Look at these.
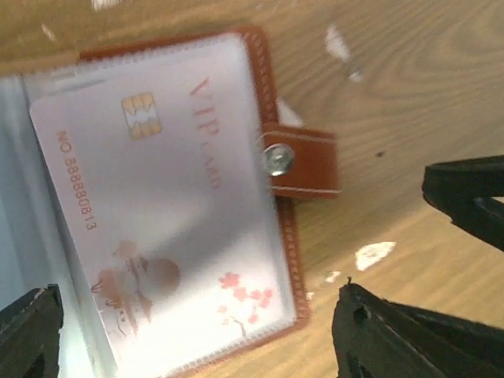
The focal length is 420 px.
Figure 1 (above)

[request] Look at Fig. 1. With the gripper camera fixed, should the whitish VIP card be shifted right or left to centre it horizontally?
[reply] Right.
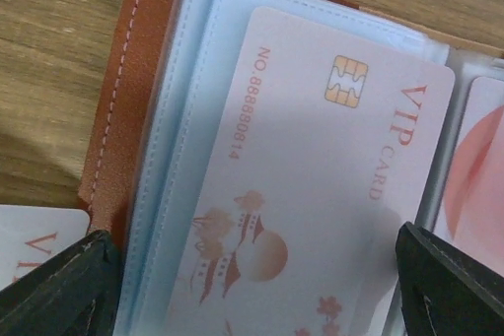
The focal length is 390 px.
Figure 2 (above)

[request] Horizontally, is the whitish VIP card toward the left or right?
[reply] Right.
